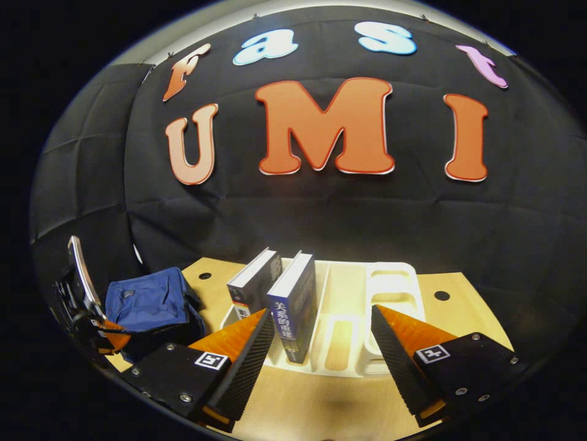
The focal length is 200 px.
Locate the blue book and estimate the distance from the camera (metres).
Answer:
[295, 300], 0.265 metres

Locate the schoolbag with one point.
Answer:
[148,300]

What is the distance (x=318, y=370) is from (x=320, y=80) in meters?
0.78

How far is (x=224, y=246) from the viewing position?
28.42 inches

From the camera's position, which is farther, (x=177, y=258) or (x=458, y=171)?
(x=177, y=258)

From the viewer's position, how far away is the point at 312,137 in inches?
18.33

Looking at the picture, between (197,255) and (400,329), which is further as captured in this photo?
(197,255)

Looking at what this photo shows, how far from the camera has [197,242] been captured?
751 millimetres

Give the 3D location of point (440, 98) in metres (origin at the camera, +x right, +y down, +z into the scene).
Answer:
(0.390, -0.396, 0.317)

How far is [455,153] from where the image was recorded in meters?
0.37

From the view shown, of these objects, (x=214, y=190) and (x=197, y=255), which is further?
(x=197, y=255)

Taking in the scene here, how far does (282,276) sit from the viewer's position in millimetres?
293

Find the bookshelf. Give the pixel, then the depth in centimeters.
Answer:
(393, 282), 32.5 centimeters

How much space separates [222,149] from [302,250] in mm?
453

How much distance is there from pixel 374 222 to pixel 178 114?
0.82 m

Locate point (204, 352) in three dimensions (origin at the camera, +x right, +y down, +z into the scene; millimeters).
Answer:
(-50, 77, 72)

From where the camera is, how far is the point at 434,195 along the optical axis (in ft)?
1.43

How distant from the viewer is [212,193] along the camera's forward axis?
63.4cm

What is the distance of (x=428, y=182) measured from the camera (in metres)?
0.43

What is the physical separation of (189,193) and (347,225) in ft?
1.90
